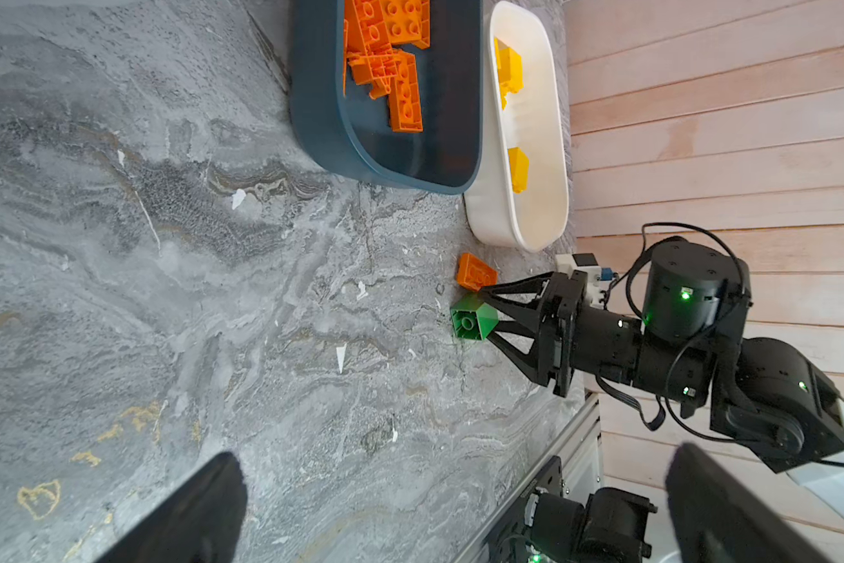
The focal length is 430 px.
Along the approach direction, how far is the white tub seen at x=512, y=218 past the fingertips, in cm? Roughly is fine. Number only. 33
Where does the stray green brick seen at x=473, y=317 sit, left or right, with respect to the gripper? right
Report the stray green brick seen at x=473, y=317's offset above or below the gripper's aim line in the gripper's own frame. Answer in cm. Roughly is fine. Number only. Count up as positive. -19
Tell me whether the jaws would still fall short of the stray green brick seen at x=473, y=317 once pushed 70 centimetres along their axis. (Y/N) N.
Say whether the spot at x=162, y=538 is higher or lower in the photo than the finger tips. Lower.
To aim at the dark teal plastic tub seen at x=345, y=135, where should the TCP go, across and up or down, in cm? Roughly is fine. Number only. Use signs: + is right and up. -6, +2
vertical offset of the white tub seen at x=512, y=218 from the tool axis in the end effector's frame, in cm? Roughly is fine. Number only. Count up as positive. -10
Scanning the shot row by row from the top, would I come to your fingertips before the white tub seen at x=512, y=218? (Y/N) N.
